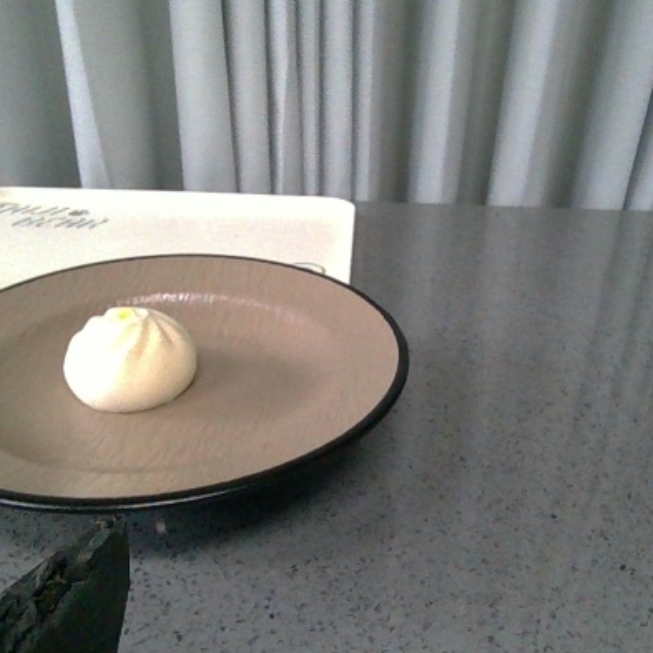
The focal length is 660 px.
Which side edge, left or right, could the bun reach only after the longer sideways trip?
right
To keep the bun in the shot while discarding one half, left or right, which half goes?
right
